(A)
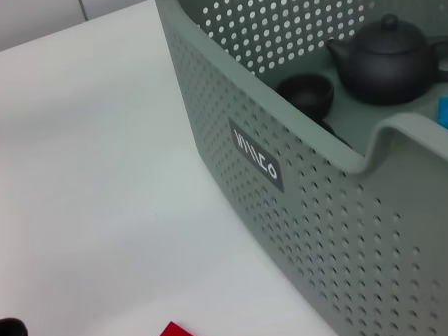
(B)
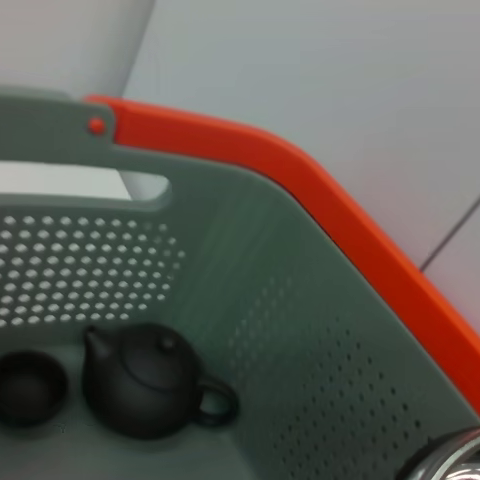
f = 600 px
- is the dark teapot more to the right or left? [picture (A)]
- right
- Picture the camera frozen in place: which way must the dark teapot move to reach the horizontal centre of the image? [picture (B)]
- right
